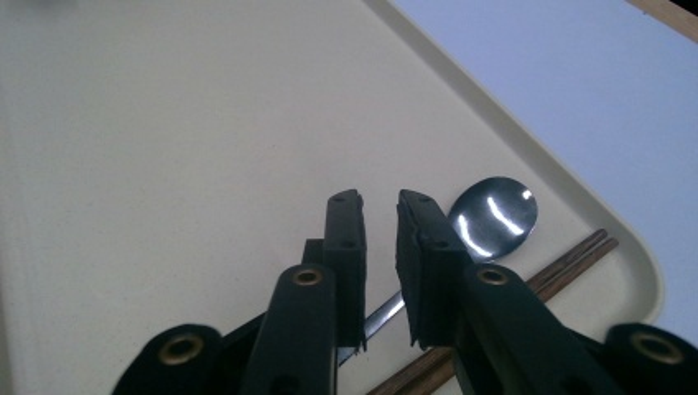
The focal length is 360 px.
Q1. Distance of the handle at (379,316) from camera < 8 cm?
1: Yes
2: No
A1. 2: No

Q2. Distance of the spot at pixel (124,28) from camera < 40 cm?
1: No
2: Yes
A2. 2: Yes

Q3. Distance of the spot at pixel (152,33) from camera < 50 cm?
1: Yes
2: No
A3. 1: Yes

